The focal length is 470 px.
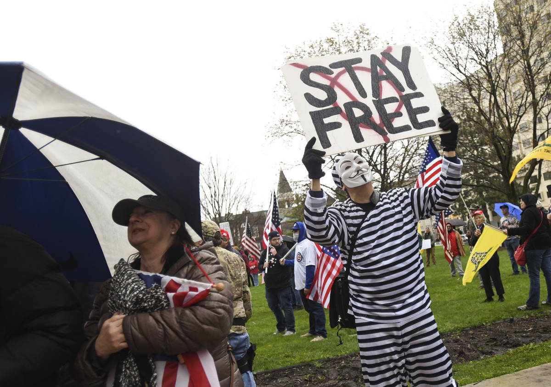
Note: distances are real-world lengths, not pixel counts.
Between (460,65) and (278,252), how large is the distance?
17.4 meters

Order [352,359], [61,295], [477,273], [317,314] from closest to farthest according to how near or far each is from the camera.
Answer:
[61,295]
[352,359]
[317,314]
[477,273]

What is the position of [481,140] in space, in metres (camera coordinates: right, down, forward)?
(11.37, -2.93, 25.73)

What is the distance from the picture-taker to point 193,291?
7.23 feet

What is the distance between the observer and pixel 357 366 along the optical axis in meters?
6.16

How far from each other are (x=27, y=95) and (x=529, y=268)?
8573 mm

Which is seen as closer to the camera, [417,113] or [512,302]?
[417,113]

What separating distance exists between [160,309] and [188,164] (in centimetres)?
82

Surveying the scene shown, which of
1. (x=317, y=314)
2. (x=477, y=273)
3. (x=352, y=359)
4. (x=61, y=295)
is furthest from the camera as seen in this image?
(x=477, y=273)

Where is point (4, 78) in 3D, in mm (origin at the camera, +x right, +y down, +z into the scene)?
(-1114, -473, 1918)

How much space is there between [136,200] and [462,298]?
991cm

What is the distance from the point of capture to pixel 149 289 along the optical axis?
223 cm

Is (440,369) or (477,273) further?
(477,273)

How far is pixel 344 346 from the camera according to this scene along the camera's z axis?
7.50 metres

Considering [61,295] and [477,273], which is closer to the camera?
[61,295]

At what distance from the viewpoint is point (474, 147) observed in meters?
25.6

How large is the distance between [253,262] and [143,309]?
2027cm

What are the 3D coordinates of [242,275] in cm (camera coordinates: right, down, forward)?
(-36, 90, 508)

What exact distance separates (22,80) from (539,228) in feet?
27.6

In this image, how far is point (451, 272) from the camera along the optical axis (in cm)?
1571

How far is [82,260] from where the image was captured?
3.08m

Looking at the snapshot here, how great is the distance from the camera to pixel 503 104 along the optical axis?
24.4 metres

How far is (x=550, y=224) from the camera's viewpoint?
27.6ft
